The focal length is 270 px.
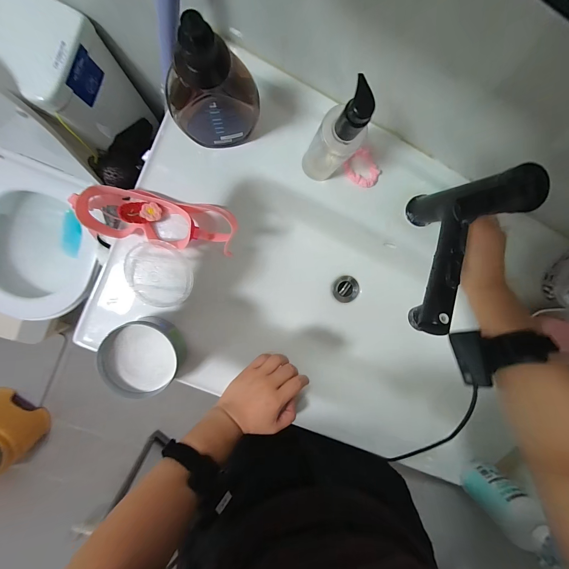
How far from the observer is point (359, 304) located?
60.6 centimetres

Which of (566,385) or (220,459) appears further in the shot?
(220,459)

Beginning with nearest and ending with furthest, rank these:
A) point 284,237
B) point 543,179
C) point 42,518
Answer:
point 543,179 < point 284,237 < point 42,518

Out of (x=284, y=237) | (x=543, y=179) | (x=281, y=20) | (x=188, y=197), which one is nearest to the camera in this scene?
(x=543, y=179)

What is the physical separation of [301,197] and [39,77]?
1.581 feet

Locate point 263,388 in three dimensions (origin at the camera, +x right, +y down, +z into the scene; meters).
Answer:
(-0.031, 0.151, 0.395)

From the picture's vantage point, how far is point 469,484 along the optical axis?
0.48 meters

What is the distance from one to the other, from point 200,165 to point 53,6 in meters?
0.36

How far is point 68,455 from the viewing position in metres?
1.19

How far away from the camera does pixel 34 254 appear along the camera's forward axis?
0.91 meters

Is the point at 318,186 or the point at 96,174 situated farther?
the point at 96,174

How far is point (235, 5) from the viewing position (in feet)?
1.06

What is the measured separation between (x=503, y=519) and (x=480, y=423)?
5.42 inches

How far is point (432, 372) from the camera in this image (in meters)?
0.55

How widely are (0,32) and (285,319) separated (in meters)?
0.69

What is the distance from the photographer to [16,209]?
2.816 ft

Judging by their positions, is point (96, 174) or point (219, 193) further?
point (96, 174)

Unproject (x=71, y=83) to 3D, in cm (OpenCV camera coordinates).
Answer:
(-37.4, -35.3, 47.5)

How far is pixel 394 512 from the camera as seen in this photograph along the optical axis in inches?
15.96

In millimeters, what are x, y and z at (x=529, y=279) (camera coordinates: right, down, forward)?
(423, -9, 468)

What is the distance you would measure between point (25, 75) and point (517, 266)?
35.42 inches

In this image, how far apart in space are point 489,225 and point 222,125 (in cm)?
37.3

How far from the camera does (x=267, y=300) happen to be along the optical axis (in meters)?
0.60
